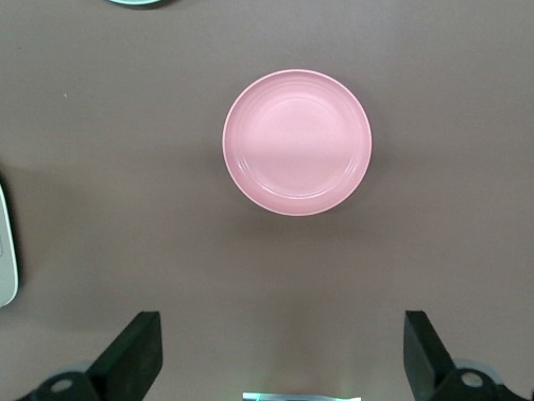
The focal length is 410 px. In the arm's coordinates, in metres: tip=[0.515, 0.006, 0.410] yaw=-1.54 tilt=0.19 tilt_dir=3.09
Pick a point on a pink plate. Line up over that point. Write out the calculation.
Pink plate: pixel (296, 140)
Where the gripper would land: (306, 127)
Error right in the picture ≈ -0.014 m
Error up in the picture ≈ -0.019 m
Picture right, in the arm's axes = (cos(yaw), sin(yaw)) = (cos(-1.54), sin(-1.54)) = (0.031, -1.000)
Picture up, in the arm's axes = (-sin(yaw), cos(yaw)) = (1.000, 0.031)
Move = error right * picture right + error up * picture up = -0.014 * (0.031, -1.000) + (-0.019) * (1.000, 0.031) = (-0.019, 0.013) m
New position = tip + move = (0.515, 0.006) + (-0.019, 0.013) = (0.496, 0.019) m
Length of the move = sqrt((-0.019)^2 + 0.013^2) = 0.023 m
Already lined up (within 0.02 m)? 0.023 >= 0.02, so no
